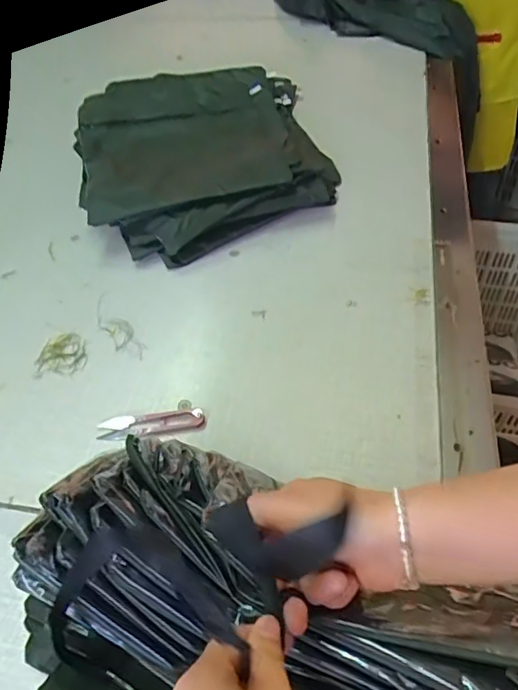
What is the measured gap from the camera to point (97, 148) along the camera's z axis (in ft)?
2.460

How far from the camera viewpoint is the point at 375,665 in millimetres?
302

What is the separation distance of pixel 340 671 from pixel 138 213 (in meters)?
0.554

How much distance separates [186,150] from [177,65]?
476mm

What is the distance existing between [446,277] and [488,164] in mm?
903

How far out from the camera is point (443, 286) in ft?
2.046

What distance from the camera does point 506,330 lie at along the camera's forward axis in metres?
1.548

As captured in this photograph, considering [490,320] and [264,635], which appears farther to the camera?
[490,320]

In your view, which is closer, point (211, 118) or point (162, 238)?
point (162, 238)

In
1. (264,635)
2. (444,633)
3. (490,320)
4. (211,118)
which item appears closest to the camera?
(264,635)

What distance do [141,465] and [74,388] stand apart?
0.208 meters

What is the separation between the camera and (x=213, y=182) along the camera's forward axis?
68.3cm

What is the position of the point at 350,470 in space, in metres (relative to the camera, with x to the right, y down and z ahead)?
(0.083, 0.114, 0.483)

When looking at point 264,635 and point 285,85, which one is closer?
point 264,635

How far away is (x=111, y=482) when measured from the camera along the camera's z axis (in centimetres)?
37.4

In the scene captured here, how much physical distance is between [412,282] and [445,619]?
402 mm

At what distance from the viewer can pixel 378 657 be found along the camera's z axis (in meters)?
0.302

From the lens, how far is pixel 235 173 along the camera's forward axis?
686mm

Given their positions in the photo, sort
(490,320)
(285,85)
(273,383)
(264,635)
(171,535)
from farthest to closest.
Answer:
(490,320) → (285,85) → (273,383) → (171,535) → (264,635)

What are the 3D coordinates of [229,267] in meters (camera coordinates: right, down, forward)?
(-0.037, -0.096, 0.663)

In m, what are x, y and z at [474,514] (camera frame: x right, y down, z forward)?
(0.114, 0.090, 0.282)

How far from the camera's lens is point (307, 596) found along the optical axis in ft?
1.012

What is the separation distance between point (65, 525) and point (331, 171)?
577 millimetres
